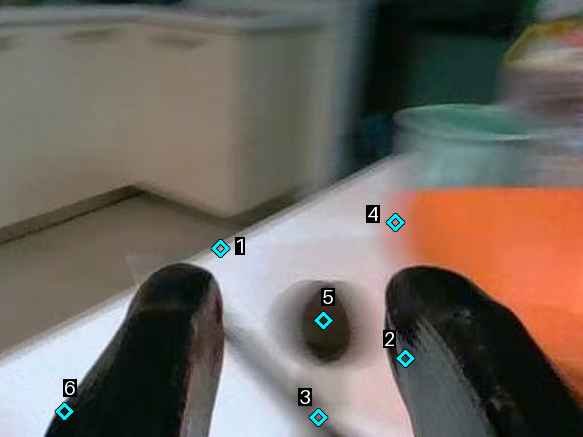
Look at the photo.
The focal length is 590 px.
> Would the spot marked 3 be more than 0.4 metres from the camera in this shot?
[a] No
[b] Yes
a
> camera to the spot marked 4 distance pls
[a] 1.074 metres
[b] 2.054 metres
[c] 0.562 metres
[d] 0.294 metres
d
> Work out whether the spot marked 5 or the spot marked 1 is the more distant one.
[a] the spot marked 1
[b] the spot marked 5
a
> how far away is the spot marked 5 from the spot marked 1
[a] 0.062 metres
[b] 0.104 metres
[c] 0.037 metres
b
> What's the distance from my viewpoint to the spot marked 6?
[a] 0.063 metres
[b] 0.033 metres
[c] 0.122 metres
a
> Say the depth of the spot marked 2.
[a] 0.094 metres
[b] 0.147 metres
a
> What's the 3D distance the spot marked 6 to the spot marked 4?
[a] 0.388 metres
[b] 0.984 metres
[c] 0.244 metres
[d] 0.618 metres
c
